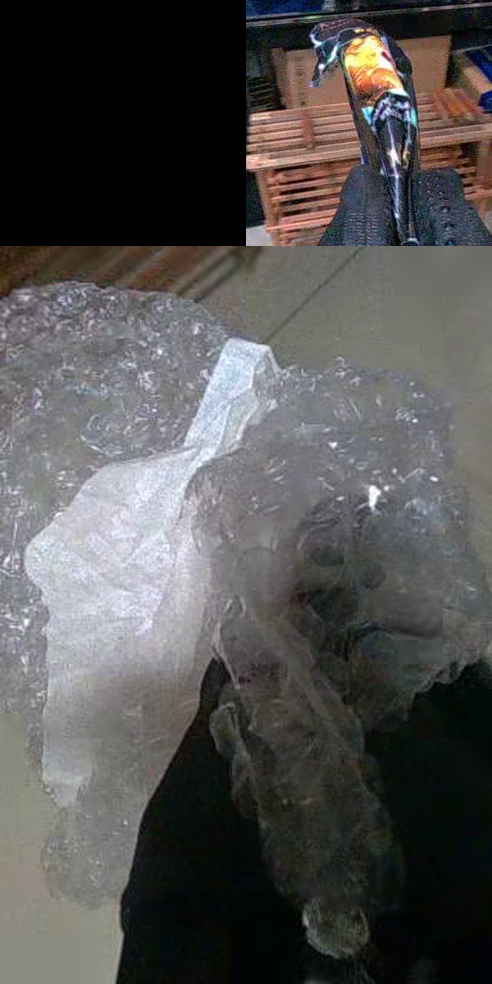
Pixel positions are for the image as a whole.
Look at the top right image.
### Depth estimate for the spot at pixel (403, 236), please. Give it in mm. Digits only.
77

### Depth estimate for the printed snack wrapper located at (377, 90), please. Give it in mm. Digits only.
108

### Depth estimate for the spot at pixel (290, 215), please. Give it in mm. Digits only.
1023

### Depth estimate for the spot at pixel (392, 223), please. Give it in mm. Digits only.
74

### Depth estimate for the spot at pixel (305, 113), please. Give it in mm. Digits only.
1000

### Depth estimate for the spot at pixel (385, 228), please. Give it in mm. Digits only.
68

